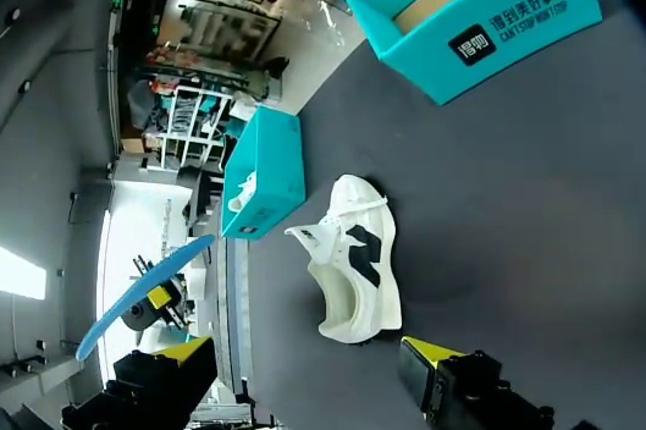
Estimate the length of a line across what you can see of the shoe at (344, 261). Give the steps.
Actual size ≈ 13.9 cm
Opposite edges: (311, 273), (392, 244)
Size in the image = √((392 - 311)² + (273 - 244)²) = 86 px
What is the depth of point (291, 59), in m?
2.897
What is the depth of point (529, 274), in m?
0.211
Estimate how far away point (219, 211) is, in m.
1.753
